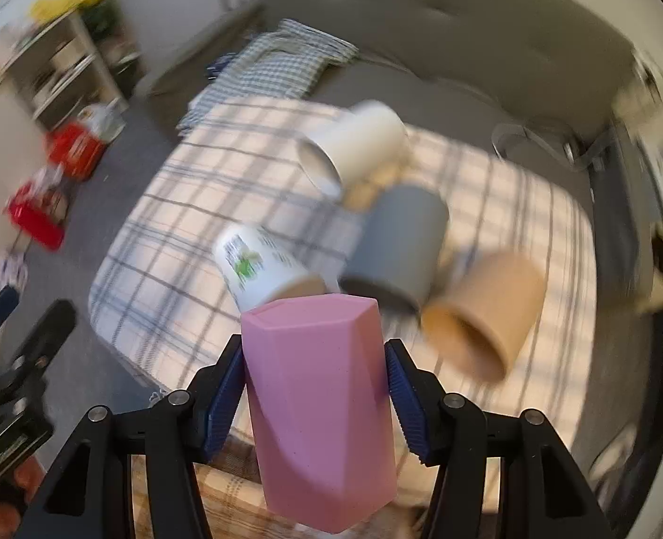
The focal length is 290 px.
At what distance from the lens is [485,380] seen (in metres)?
0.206

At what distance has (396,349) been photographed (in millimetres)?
104

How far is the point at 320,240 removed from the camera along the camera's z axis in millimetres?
284

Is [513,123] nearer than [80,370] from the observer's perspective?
Yes

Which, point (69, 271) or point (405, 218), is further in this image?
point (69, 271)

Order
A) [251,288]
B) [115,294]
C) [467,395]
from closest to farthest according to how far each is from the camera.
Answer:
[251,288]
[467,395]
[115,294]

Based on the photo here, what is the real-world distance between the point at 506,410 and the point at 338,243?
237 millimetres

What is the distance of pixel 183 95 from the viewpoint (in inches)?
25.95

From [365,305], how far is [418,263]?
4.54 inches

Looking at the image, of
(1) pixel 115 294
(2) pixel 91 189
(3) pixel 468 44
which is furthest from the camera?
(2) pixel 91 189

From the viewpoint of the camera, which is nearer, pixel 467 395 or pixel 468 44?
pixel 467 395

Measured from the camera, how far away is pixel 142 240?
289 mm

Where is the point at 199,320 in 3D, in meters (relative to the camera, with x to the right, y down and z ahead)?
(-0.126, 0.050, 0.255)

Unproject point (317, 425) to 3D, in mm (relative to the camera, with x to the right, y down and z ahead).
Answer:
(-4, 51, 85)

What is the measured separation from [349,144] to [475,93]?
71.4 centimetres

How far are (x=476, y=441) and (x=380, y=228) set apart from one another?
0.584ft

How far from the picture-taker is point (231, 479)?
0.179 metres

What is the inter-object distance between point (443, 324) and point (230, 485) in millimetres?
228

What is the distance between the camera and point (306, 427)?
8.5 cm

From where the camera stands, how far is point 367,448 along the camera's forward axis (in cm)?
8.7

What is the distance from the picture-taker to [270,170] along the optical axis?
1.046 ft

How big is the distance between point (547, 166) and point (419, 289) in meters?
0.696

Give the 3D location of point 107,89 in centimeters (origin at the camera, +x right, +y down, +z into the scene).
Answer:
(-129.3, -106.0, 106.4)
